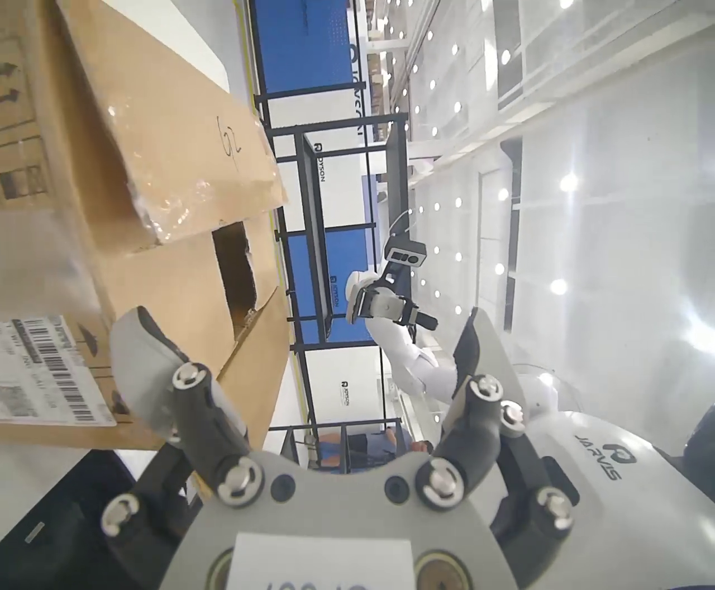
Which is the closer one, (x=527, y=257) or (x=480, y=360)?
(x=480, y=360)

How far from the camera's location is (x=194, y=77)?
18.7 centimetres

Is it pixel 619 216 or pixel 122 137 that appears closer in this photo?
pixel 122 137

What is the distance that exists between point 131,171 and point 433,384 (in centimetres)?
71.1

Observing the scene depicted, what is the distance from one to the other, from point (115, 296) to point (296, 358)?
140.59 inches

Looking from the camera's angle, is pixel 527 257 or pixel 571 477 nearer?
pixel 571 477

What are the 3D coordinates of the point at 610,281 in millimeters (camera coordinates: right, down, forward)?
(3828, -257, 3581)

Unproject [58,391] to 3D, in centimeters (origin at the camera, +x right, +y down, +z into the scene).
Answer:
(-16.0, 5.2, 13.9)

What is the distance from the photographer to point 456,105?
15.447ft

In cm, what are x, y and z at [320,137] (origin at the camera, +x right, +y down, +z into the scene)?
(-22.9, -174.8, 282.7)

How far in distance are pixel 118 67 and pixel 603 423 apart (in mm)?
607

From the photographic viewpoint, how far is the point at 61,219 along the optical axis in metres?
0.10

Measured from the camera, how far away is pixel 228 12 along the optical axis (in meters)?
2.13

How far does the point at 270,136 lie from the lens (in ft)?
2.84

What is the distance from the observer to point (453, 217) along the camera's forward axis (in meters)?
6.02

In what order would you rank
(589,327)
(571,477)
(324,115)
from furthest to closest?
1. (589,327)
2. (324,115)
3. (571,477)

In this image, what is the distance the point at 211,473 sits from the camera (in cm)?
6.2

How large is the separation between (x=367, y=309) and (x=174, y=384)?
0.38 meters

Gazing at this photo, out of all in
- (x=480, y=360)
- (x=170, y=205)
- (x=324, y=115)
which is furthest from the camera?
(x=324, y=115)

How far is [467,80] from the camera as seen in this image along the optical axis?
4313mm

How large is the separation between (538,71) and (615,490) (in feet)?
17.67

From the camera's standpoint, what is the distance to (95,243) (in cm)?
11.2

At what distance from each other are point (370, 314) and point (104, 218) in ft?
1.21
